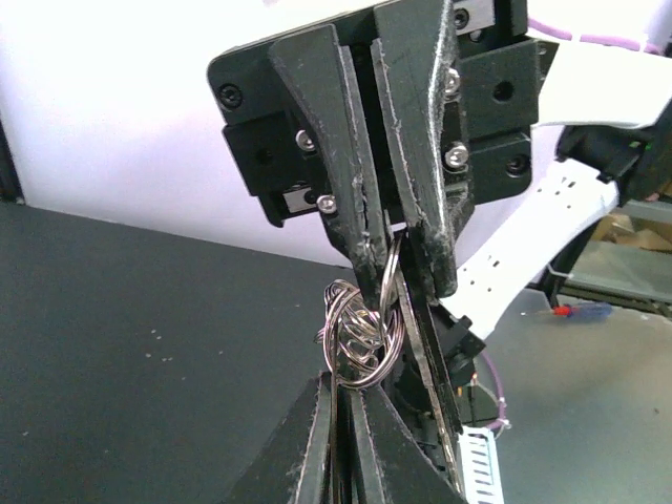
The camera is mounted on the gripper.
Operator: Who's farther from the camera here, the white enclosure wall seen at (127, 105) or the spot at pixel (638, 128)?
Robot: the white enclosure wall seen at (127, 105)
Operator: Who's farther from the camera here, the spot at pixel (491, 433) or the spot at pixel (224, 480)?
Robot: the spot at pixel (491, 433)
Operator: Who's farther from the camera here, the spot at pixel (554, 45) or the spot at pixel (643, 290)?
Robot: the spot at pixel (643, 290)
